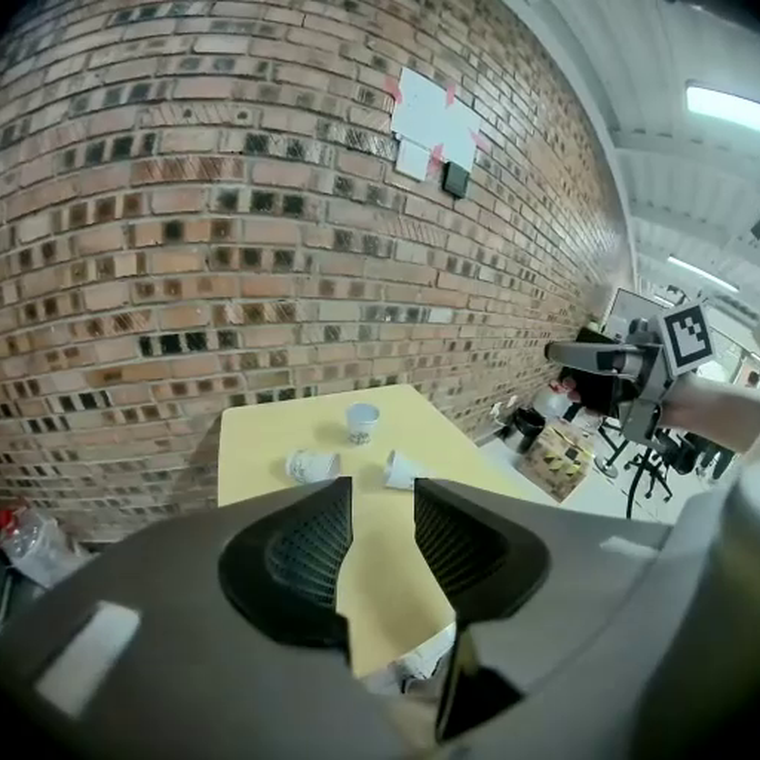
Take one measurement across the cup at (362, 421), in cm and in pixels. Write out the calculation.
True size ≈ 9.3 cm
Opposite edges: (362, 404), (362, 444)
Size in the image = 444 - 404 = 40 px
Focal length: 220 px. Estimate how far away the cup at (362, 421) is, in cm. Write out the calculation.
Distance from the camera = focal length × true size / size in the image = 220 × 9.3 / 40 = 51.2 cm
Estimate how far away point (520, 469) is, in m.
1.409
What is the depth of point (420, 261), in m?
0.612
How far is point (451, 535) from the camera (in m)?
0.071
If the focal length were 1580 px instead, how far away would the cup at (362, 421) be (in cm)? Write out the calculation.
Distance from the camera = focal length × true size / size in the image = 1580 × 9.3 / 40 = 367.4 cm
